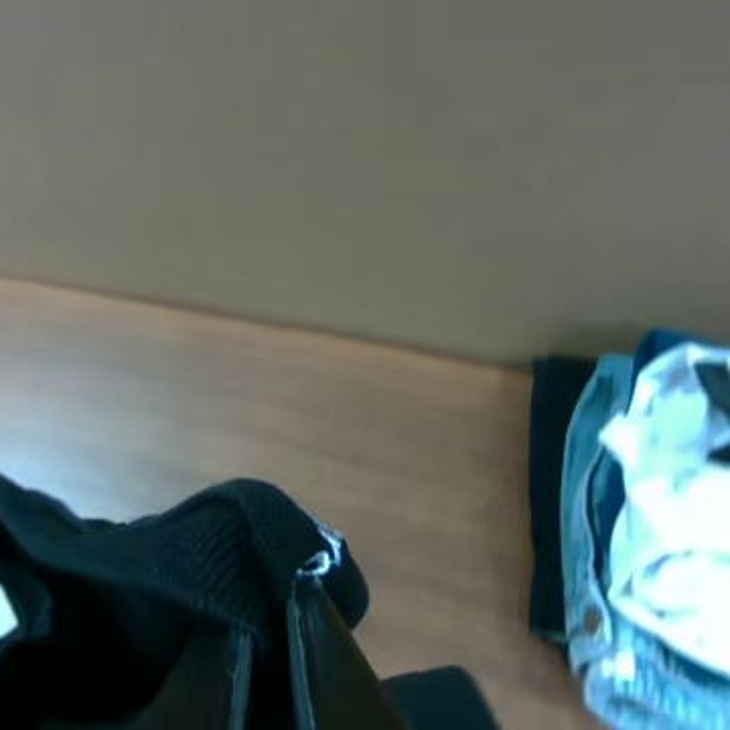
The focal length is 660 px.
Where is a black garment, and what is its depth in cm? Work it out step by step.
Pixel: (560, 374)
Opposite edges: (540, 636), (565, 357)
Apparent span = sqrt((565 - 540)^2 + (636 - 357)^2) = 280 px
Physical span: about 24.2 cm
Distance from the camera = focal length * physical span / apparent span = 660 * 24.2 / 280 = 57.0 cm
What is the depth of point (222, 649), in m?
0.068
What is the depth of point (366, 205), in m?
0.526
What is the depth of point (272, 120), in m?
0.485
